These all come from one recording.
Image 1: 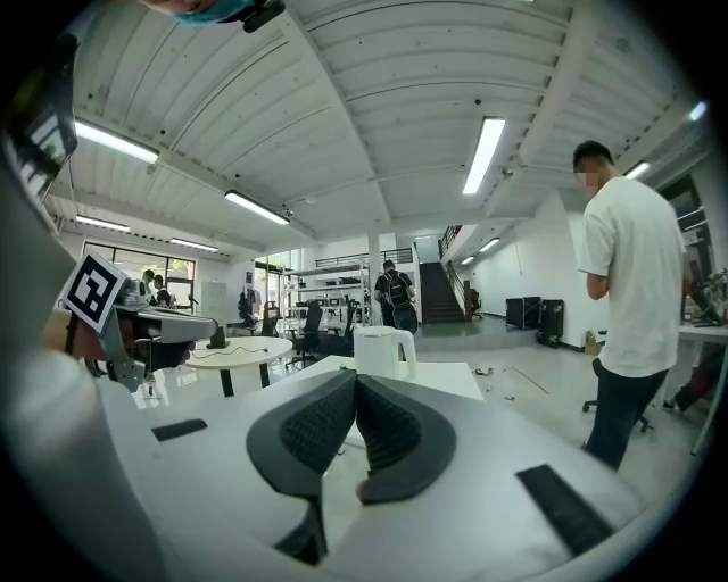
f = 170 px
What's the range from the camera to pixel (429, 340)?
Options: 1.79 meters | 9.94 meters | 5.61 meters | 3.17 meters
3.17 meters
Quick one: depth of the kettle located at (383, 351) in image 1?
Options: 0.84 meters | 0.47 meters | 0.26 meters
0.47 meters
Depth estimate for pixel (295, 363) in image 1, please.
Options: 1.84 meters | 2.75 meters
2.75 meters
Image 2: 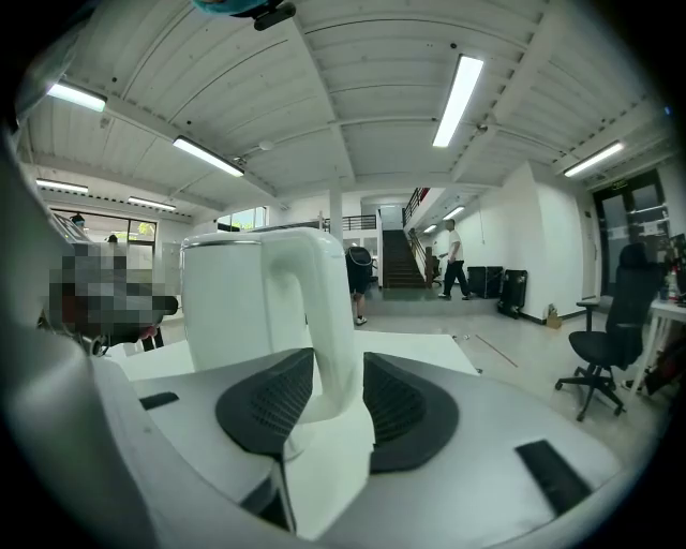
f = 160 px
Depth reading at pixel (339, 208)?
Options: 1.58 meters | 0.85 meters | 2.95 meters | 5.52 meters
2.95 meters
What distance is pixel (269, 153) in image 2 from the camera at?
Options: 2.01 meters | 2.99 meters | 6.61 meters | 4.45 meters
2.01 meters
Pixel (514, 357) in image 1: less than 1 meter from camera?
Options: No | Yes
No
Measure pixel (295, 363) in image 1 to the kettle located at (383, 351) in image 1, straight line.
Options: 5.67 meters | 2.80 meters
2.80 meters
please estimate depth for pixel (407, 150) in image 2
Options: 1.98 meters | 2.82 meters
1.98 meters
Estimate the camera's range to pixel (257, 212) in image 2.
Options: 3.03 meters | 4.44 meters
4.44 meters
